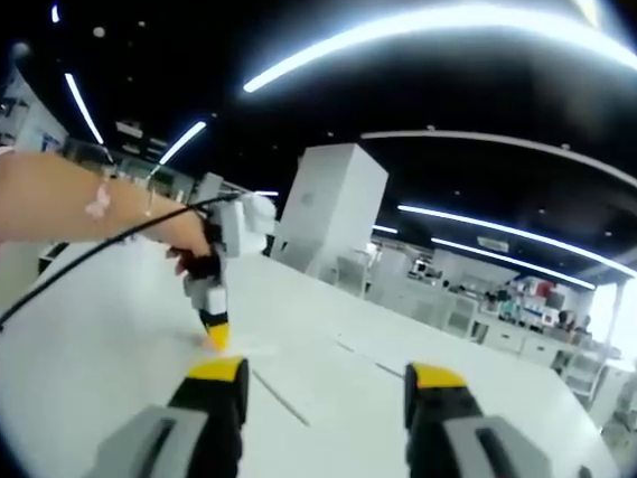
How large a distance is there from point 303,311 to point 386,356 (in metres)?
0.253

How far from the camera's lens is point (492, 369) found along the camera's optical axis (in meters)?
0.425

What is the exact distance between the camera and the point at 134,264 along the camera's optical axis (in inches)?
17.47

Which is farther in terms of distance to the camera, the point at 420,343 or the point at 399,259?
the point at 399,259

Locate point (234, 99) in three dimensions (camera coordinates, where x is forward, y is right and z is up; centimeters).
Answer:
(317.2, -135.9, 228.9)

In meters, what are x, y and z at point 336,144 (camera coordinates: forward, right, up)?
(3.785, 0.299, 1.603)

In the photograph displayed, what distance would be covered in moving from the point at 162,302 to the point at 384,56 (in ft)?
8.806

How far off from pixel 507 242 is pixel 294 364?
579.3cm

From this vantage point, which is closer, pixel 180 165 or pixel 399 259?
pixel 399 259

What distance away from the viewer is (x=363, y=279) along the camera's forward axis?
9.760 feet

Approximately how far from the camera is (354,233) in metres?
3.872

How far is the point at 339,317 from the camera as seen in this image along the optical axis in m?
0.651

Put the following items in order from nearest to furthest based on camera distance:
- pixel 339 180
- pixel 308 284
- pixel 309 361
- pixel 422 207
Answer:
pixel 309 361 < pixel 308 284 < pixel 339 180 < pixel 422 207

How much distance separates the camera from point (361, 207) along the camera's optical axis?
3.867m

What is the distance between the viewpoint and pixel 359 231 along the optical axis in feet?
12.968

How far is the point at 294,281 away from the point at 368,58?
7.866 ft

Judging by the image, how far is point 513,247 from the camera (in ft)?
13.180

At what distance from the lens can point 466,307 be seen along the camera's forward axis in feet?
5.529

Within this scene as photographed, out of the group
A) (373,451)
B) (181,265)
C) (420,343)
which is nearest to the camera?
(373,451)

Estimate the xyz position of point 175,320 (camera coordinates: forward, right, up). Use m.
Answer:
(0.295, -0.219, -0.121)

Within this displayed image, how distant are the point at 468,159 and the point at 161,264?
395.9 cm

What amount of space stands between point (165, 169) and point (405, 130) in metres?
5.549

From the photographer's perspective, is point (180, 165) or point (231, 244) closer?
point (231, 244)
